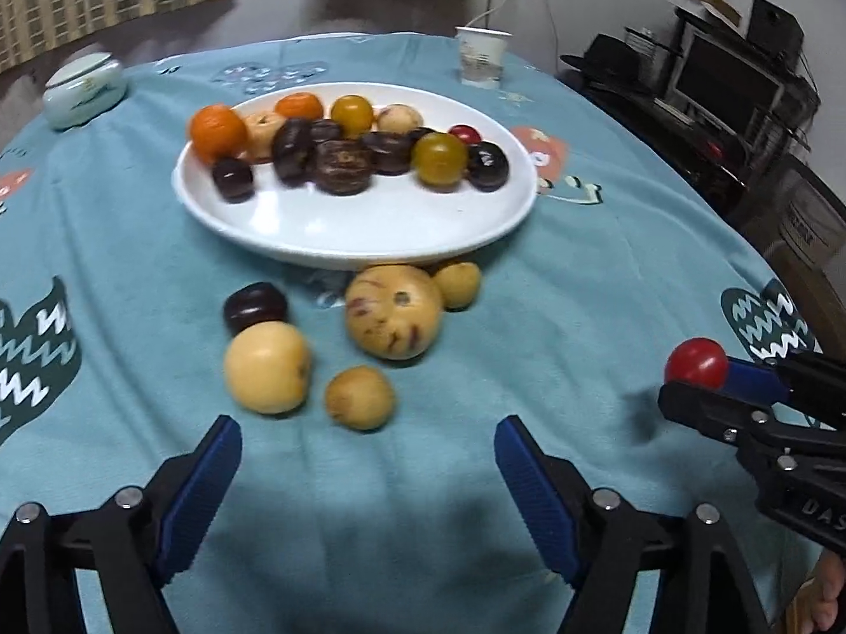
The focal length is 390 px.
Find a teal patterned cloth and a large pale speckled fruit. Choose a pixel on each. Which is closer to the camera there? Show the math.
Teal patterned cloth: pixel (112, 267), depth ≈ 21.4 cm
Large pale speckled fruit: pixel (394, 312), depth ≈ 16.8 cm
Compare the depths: 16.8 < 21.4
Answer: large pale speckled fruit
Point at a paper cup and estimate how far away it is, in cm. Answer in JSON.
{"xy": [480, 56], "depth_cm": 39.9}
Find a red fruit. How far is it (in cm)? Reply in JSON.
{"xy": [696, 362], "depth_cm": 11.5}
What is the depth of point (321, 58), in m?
0.49
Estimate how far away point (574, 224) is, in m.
0.25
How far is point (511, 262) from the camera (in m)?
0.23
